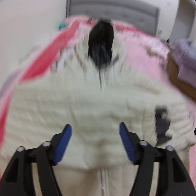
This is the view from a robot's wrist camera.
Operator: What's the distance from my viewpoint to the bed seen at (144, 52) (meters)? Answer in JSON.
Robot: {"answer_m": 0.556}
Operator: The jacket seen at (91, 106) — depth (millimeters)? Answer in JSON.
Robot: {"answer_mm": 209}
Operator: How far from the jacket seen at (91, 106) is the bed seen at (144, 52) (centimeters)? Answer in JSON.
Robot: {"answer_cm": 59.0}
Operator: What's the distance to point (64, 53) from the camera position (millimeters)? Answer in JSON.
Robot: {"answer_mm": 435}
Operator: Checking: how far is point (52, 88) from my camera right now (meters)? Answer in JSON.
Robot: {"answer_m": 0.225}
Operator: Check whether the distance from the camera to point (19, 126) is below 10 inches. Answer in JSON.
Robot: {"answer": true}
